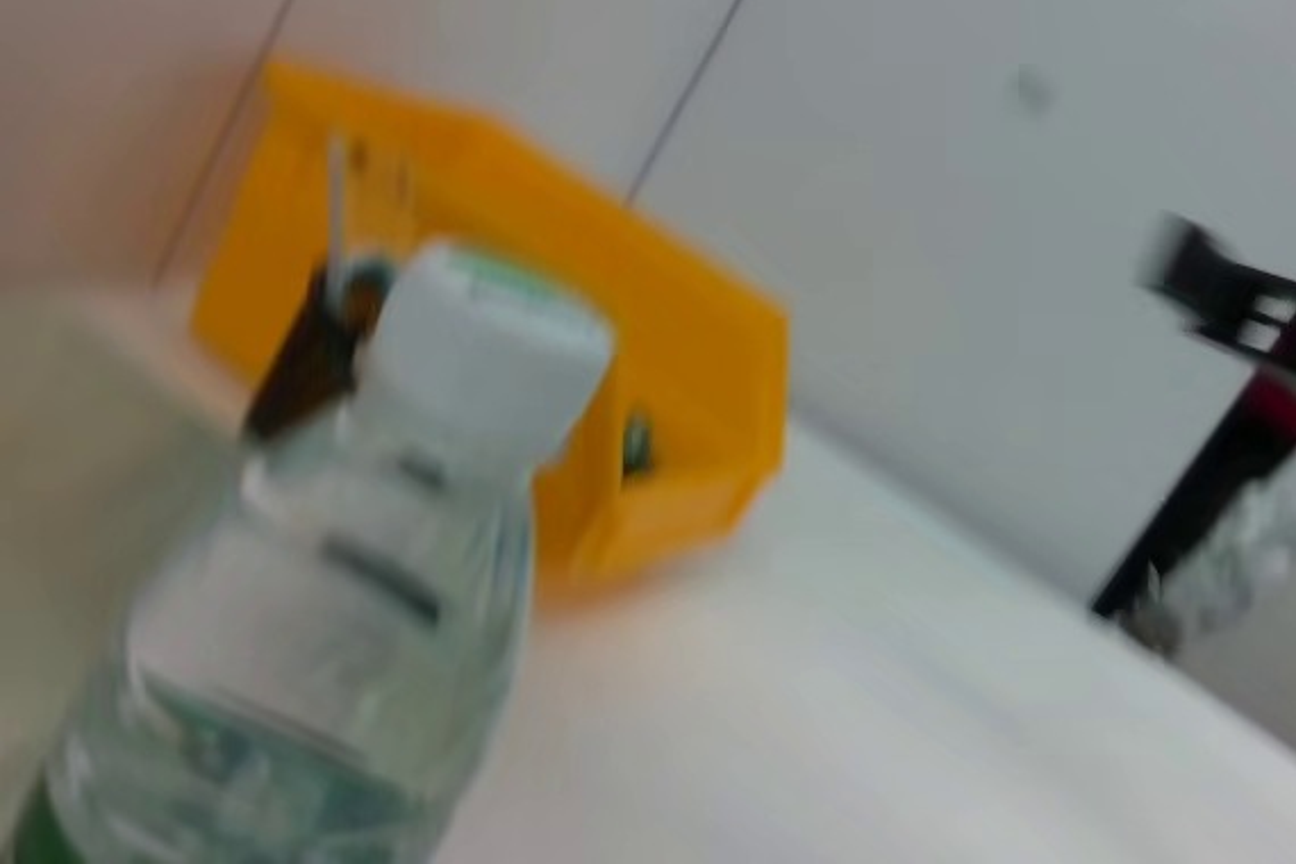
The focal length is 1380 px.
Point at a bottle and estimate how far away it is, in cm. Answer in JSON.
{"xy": [344, 612], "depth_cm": 18.5}
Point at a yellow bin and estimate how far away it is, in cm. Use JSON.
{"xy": [710, 360], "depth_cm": 59.1}
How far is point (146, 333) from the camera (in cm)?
55.0
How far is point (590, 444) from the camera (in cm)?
46.8
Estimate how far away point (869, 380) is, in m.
0.93
